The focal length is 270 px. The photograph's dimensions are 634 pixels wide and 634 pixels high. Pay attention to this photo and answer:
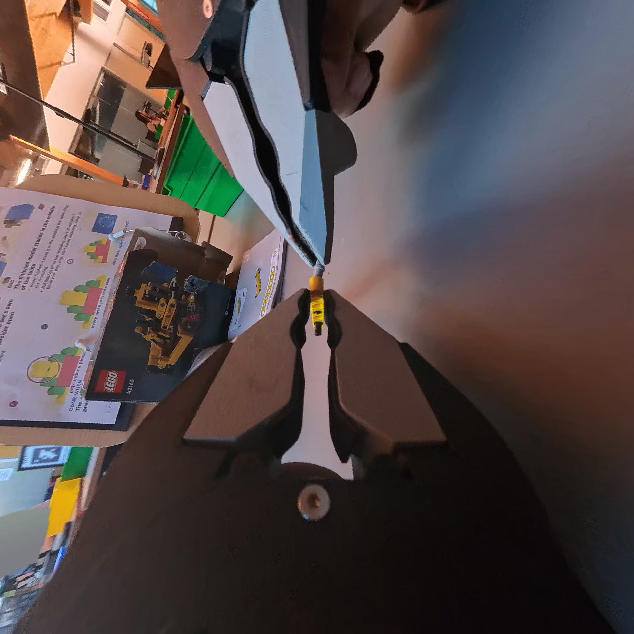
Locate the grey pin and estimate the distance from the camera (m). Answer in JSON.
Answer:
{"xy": [319, 273], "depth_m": 0.141}

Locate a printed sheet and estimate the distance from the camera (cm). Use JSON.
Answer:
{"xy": [51, 291], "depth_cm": 32.4}

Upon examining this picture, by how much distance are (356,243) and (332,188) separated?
7.0 centimetres

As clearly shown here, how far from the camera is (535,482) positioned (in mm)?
90

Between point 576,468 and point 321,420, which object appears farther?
point 321,420

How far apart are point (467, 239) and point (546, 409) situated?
0.257 ft

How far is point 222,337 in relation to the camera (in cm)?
32.3

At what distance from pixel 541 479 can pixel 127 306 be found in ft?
1.037

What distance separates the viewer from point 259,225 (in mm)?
342

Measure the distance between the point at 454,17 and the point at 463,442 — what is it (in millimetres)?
250

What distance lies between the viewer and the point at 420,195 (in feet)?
0.511

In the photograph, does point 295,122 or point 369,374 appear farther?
point 295,122

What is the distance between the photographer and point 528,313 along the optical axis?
10.2 centimetres

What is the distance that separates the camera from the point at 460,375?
116mm

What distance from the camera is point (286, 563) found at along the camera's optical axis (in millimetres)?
43

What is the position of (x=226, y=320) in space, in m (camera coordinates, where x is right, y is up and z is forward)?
(-0.112, -0.005, 0.329)

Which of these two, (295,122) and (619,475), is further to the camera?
(295,122)

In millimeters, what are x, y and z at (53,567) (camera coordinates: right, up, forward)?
(-1291, -1229, 1305)

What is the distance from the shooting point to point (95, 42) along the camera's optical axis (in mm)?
4995

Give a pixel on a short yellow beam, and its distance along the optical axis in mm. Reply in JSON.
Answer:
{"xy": [316, 307], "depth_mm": 141}
